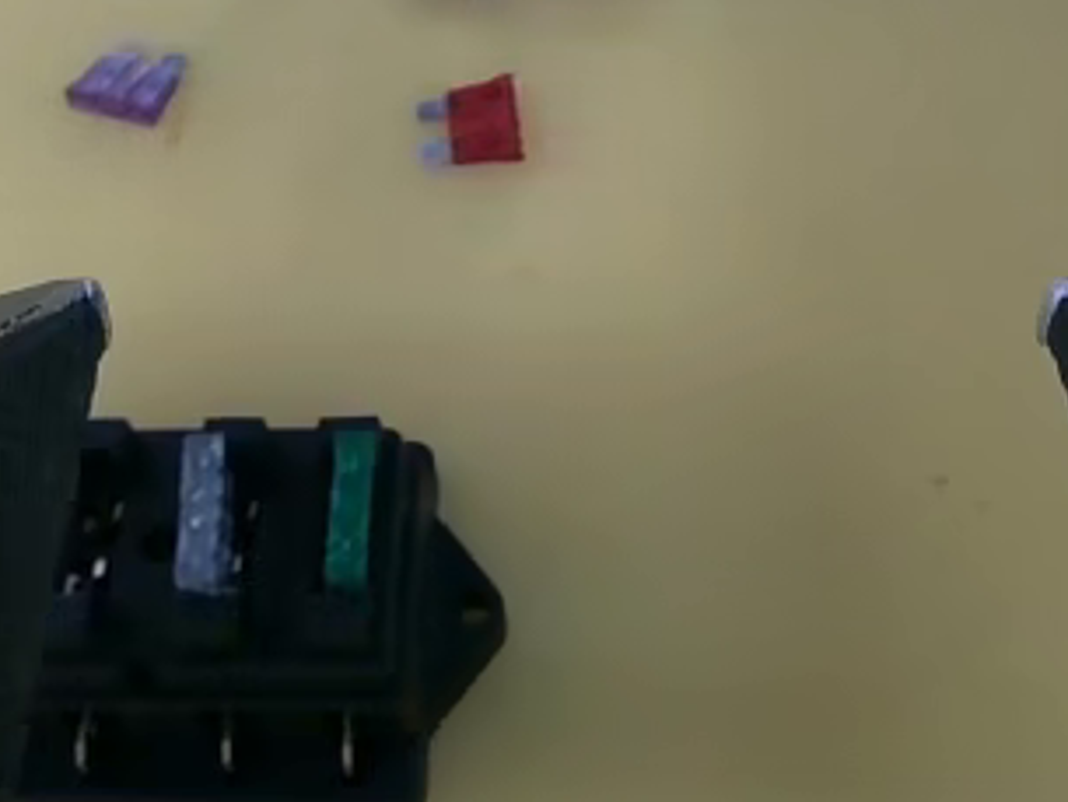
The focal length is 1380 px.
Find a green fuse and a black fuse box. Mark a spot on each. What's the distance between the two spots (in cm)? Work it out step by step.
Green fuse: at (355, 446), depth: about 17.3 cm
Black fuse box: at (271, 632), depth: about 16.3 cm
Difference across the image: about 2.3 cm
Depth difference = 17.3 - 16.3 = 1.0 cm
Straight-line distance = sqrt(difference across the image^2 + depth difference^2) = sqrt(2.3^2 + 1.0^2) = 2.5 cm
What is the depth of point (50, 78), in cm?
26.7
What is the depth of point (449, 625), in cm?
18.0
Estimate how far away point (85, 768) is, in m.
0.17
